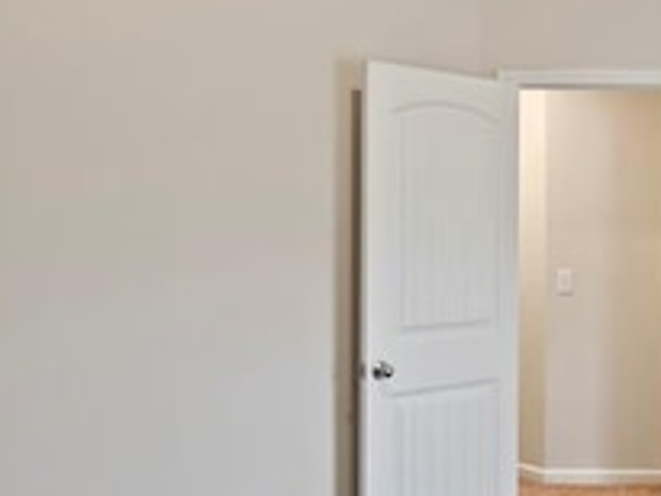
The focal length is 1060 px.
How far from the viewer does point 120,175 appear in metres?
3.18

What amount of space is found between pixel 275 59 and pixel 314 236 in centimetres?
60

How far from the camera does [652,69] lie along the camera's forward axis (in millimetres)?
3880

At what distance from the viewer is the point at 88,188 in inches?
123

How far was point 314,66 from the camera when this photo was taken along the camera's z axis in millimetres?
3594

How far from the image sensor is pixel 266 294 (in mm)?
3509

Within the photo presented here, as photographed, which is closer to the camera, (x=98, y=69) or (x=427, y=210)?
(x=98, y=69)

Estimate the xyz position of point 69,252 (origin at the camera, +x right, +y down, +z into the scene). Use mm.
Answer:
(-697, 11, 3105)

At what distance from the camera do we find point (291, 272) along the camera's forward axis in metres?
3.56

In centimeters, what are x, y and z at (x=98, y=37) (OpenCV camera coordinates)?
(-63, -60, 314)

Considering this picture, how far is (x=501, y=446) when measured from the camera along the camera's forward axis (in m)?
4.00

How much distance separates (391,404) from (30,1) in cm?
169

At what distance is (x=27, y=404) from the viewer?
305 cm

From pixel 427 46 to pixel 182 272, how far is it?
1.28 m

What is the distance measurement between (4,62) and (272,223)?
0.94 meters

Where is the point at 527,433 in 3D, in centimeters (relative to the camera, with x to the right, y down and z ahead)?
(104, 97, 546)

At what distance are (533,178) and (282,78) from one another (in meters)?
2.23

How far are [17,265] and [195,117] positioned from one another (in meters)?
0.68

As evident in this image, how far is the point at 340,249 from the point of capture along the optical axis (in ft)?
12.1
